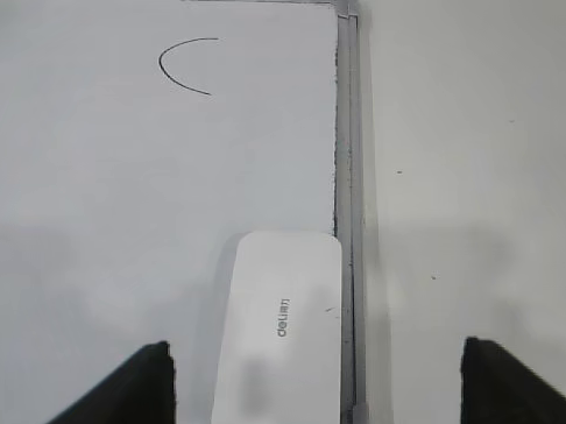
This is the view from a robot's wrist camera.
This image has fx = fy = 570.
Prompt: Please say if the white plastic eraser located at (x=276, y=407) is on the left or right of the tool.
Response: Left

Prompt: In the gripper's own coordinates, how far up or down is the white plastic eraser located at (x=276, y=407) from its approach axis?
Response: 10.2 centimeters down

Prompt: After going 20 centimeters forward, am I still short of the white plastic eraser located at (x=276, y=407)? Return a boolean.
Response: False

